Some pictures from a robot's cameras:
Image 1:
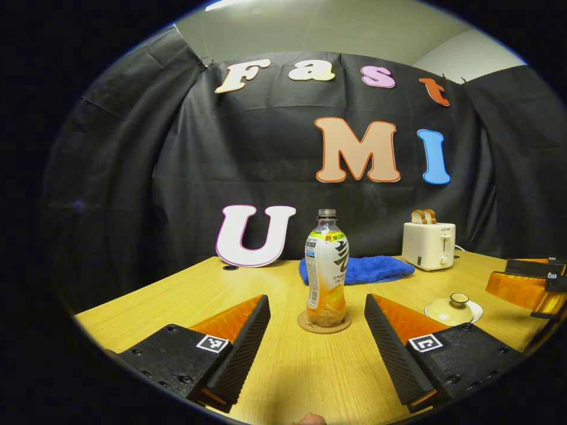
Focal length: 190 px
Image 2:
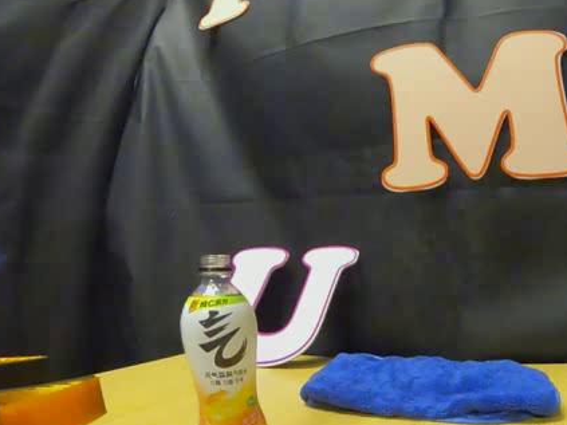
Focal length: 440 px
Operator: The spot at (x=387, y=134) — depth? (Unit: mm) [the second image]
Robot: Around 781 millimeters
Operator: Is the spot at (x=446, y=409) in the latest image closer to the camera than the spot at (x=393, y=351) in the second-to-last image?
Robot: Nope
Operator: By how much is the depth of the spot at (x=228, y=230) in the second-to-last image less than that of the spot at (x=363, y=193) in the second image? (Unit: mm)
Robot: 113 millimeters
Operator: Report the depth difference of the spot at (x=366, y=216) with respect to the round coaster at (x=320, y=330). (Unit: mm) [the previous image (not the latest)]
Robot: Around 467 millimeters
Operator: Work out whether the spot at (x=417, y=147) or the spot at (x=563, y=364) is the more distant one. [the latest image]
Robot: The spot at (x=417, y=147)
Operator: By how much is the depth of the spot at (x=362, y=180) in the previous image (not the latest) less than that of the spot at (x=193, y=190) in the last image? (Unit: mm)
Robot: 352 millimeters
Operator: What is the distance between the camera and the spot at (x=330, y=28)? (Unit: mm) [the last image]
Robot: Around 922 millimeters
